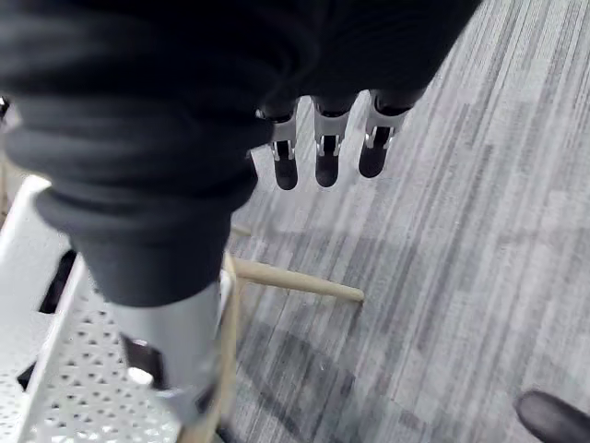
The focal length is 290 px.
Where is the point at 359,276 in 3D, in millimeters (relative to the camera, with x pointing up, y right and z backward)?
(-108, 209, -768)

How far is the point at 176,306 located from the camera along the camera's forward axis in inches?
2.73

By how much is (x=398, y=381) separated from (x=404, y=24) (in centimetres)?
73.8

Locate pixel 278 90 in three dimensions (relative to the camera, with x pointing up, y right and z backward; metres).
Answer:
(0.032, -0.001, -0.064)

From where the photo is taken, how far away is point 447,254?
66.7cm

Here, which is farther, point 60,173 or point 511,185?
point 511,185

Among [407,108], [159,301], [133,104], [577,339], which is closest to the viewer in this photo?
[133,104]

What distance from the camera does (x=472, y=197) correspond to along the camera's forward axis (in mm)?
671

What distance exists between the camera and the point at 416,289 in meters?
0.683

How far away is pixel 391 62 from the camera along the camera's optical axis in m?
0.076

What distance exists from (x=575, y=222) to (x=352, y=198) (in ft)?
1.530

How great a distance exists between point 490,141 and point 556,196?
0.183 metres

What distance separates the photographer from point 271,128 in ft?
0.218

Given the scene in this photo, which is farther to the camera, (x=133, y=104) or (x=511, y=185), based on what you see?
(x=511, y=185)

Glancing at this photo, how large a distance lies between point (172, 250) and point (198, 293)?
15mm

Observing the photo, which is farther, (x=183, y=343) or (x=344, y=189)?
(x=344, y=189)

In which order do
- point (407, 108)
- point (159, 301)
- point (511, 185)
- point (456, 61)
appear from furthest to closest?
point (456, 61), point (511, 185), point (407, 108), point (159, 301)

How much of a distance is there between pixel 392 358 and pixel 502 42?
0.830m

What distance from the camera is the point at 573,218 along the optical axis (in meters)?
0.562

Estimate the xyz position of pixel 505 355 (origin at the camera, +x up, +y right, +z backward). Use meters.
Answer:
(-0.235, 0.438, -0.567)

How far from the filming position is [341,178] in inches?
34.42

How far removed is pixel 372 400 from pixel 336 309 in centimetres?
22.0

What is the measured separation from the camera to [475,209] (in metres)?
0.661
